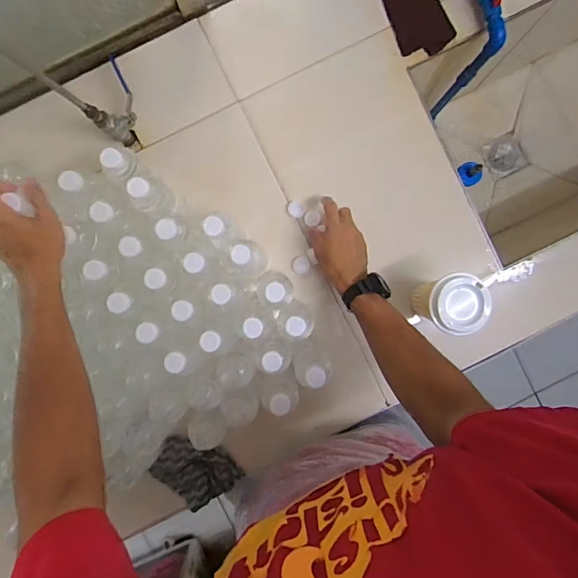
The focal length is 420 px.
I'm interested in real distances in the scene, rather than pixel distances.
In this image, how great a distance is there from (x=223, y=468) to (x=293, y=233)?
433 mm

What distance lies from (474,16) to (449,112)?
0.380 metres

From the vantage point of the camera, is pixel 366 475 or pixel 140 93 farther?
pixel 140 93

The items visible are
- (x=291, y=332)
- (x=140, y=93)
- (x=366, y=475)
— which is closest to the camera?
(x=366, y=475)

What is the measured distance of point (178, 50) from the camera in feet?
2.361

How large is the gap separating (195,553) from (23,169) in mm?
1376

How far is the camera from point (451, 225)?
752 mm

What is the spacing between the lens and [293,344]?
2.090ft

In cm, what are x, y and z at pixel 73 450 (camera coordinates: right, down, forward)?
(-20.6, 15.5, 40.2)

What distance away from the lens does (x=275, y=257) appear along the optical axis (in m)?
0.743

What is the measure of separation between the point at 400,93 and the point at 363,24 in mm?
139

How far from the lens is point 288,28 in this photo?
29.14 inches

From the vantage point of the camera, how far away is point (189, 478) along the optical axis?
734mm

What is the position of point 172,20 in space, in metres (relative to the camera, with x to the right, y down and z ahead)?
(-0.201, -0.463, 0.725)

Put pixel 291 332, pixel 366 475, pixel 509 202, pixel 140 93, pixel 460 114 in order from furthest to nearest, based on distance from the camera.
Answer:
pixel 509 202
pixel 460 114
pixel 140 93
pixel 291 332
pixel 366 475

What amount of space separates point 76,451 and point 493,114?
48.07 inches

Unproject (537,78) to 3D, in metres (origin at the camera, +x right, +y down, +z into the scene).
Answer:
(0.658, -0.557, 1.113)

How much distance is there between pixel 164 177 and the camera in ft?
2.456

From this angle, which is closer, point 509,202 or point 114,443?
point 114,443

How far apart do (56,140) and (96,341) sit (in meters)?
0.417

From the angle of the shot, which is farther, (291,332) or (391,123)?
(391,123)

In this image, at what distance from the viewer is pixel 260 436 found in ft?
2.419

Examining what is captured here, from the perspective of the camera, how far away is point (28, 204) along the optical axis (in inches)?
20.08
